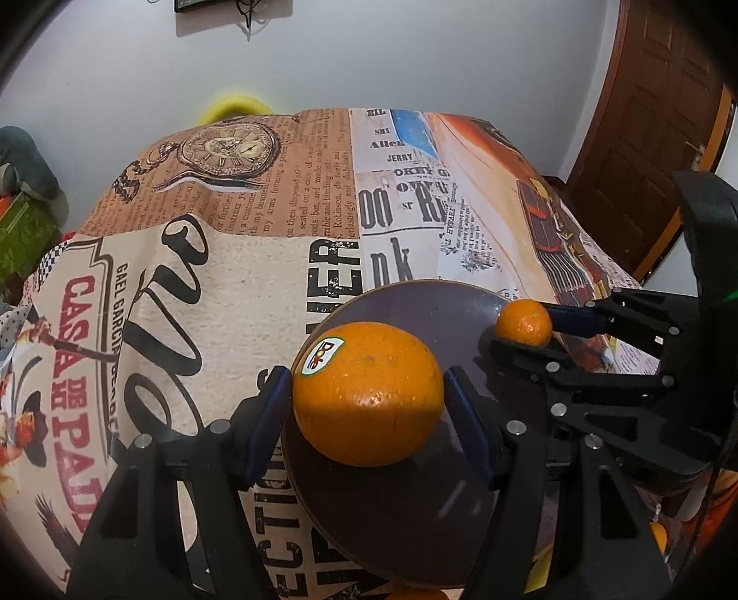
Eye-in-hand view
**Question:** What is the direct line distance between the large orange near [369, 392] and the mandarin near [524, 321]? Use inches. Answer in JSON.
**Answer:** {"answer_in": 4.1}

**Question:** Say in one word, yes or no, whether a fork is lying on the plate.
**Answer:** No

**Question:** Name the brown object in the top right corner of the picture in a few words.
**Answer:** A wooden door

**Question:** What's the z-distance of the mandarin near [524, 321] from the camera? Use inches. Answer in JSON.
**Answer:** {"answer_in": 5.7}

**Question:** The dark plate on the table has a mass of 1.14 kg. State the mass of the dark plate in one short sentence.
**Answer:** The dark plate has a mass of 1.14 kg.

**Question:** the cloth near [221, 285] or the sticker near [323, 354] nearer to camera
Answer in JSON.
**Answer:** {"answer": "sticker"}

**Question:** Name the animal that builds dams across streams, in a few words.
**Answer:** The beaver

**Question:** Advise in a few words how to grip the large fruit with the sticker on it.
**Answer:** Gently, from both sides

